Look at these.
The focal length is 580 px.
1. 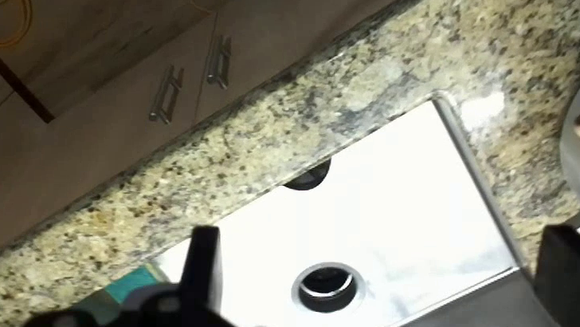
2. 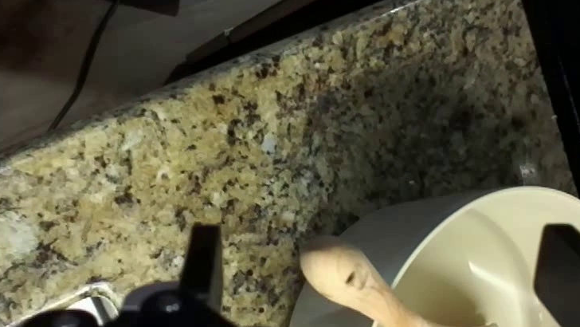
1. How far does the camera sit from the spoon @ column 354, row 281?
8.5 inches.
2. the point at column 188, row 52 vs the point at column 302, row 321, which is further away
The point at column 188, row 52.
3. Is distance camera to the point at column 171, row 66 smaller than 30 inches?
No.
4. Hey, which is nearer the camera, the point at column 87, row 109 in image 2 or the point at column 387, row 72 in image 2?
The point at column 387, row 72 in image 2.
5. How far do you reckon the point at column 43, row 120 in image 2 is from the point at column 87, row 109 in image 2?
3.3 inches.
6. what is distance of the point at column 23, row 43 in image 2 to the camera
43.3 inches.
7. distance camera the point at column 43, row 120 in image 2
43.8 inches.
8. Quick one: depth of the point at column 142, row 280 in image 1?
31.8 inches.
